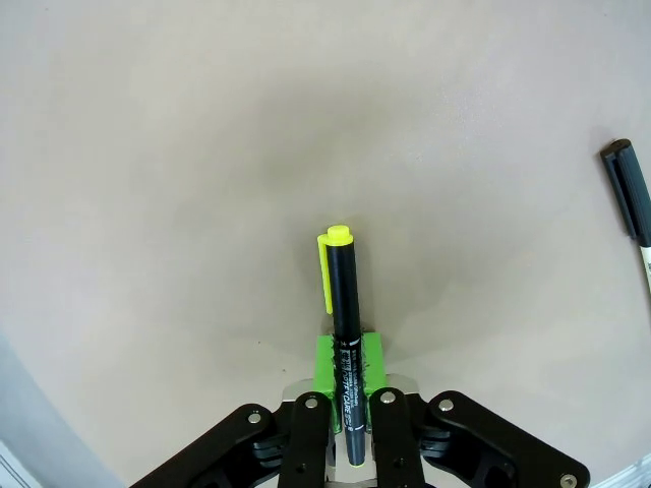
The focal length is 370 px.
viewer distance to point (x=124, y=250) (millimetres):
157
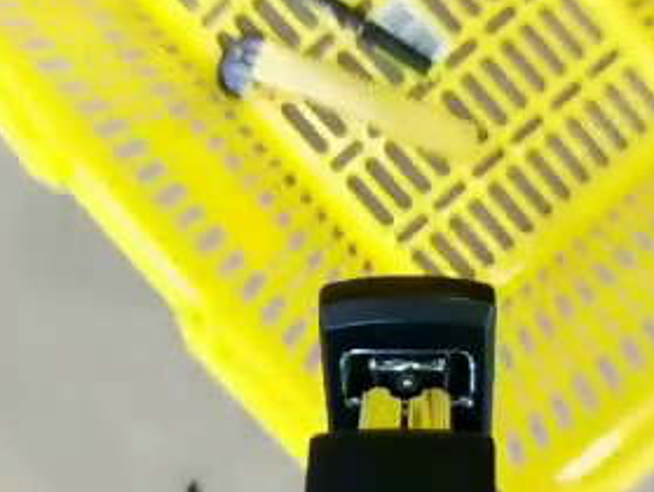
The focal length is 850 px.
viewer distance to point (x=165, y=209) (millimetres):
312
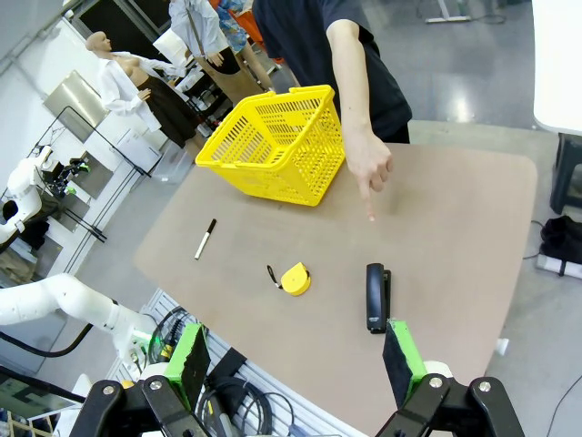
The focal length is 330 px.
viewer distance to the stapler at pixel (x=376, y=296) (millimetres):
526
